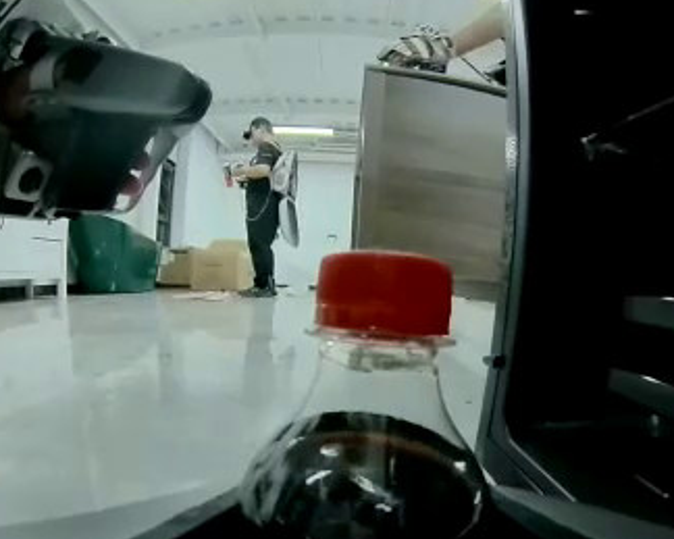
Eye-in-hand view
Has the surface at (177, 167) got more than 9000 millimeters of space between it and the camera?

no

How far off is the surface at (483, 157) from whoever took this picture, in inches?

~32.1 inches

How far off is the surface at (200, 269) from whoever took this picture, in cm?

~375.0 centimeters

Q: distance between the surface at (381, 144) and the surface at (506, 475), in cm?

~80.8 centimeters

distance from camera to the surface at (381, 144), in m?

~0.820 meters

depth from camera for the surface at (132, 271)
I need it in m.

~3.010 meters

